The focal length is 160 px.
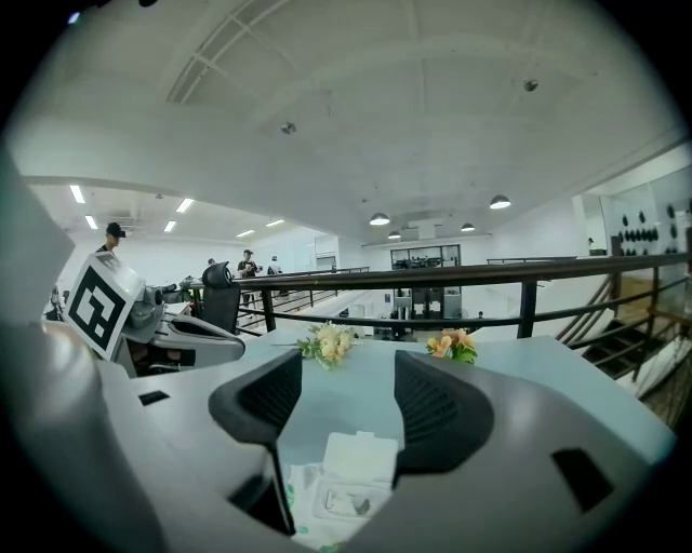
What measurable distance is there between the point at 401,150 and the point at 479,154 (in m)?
1.784

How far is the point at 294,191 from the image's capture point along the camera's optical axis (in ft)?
10.276

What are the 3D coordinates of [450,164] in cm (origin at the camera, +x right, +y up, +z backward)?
(241.0, 256.0, -304.2)

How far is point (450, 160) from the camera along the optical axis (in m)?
2.900

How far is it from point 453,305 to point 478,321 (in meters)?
6.722

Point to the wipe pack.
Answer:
(344,487)

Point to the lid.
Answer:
(360, 455)

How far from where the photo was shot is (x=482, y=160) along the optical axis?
259.8 cm

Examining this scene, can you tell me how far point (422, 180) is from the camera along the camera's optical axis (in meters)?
3.782

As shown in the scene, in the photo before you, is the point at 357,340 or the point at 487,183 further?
the point at 487,183

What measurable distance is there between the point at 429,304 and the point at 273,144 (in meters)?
7.358

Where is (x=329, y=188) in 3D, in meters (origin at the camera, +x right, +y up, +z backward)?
(-0.456, 2.090, -3.730)

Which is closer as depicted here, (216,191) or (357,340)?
(357,340)

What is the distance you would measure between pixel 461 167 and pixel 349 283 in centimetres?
441.4

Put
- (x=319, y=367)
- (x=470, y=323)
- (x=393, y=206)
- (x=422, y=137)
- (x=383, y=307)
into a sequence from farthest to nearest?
1. (x=383, y=307)
2. (x=393, y=206)
3. (x=422, y=137)
4. (x=470, y=323)
5. (x=319, y=367)

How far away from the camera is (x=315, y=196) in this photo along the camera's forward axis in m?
3.625

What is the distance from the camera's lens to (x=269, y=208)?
2.850 metres

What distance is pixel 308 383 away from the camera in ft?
1.188

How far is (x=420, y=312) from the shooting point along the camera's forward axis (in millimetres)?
6632
